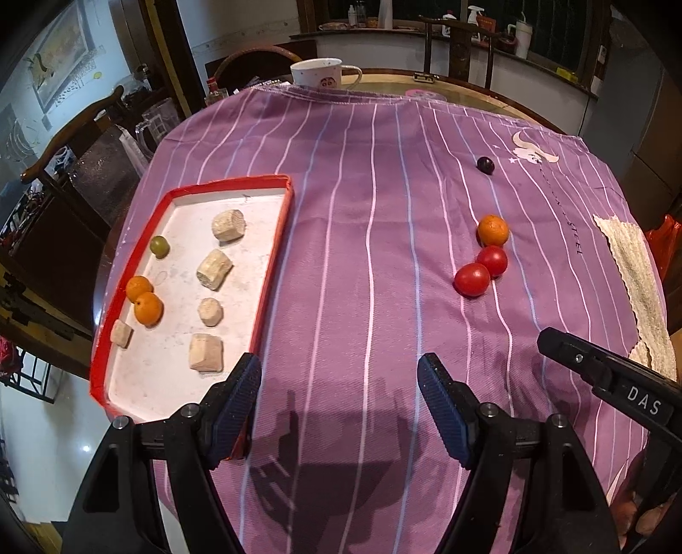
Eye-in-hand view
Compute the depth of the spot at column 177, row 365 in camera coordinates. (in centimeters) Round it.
21 centimeters
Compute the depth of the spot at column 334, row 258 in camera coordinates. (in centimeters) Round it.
26 centimeters
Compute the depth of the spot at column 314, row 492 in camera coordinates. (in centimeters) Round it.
16 centimeters
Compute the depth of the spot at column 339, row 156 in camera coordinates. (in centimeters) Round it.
34 centimeters
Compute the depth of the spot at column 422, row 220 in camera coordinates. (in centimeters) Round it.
27 centimeters
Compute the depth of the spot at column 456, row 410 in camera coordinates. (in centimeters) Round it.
7 centimeters
